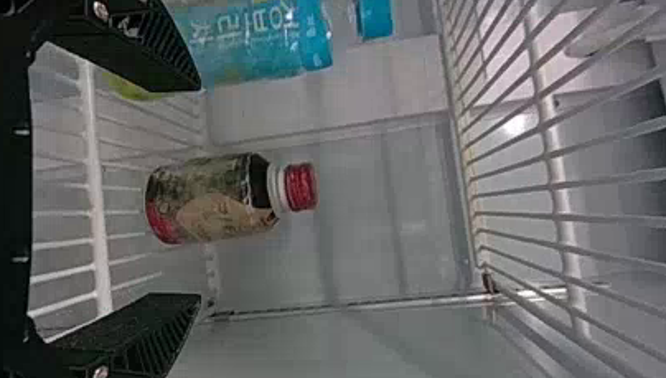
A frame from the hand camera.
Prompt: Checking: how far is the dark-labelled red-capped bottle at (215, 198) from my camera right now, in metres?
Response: Maybe 0.261 m.

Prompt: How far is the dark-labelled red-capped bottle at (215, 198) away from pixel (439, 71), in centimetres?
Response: That's roughly 26.4 cm.

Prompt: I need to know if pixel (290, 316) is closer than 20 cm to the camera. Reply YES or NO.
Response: NO

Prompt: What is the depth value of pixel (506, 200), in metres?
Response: Around 0.365 m.

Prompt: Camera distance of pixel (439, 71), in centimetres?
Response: Close to 37.7 cm.

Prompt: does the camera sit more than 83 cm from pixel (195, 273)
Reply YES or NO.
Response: NO

